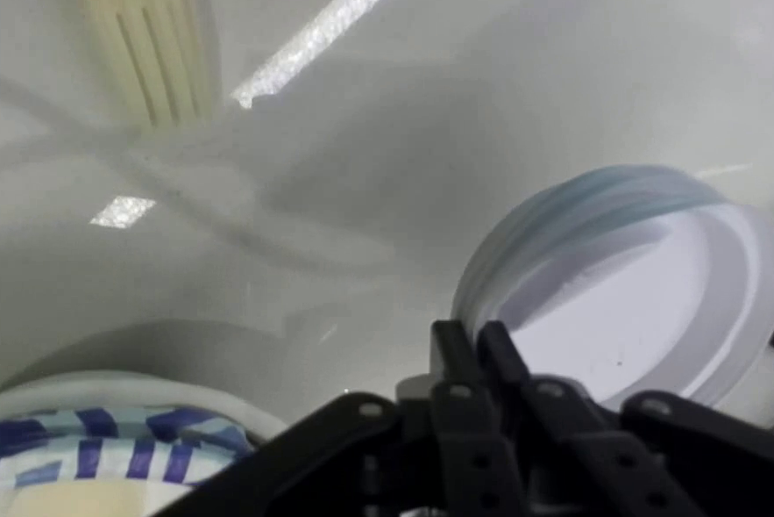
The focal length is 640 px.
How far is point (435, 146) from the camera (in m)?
0.221
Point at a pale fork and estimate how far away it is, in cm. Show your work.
Location: (150, 46)
Edges: (100, 52), (197, 24)
Size in pixels = √((197 − 100)² + (52 − 24)²) = 101 px
True size ≈ 2.7 cm
Depth = focal length × true size ÷ size in pixels = 640 × 2.7 ÷ 101 = 17.1 cm
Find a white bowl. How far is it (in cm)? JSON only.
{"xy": [623, 303], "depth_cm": 17.6}
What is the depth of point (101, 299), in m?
0.199
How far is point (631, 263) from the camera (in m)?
0.167
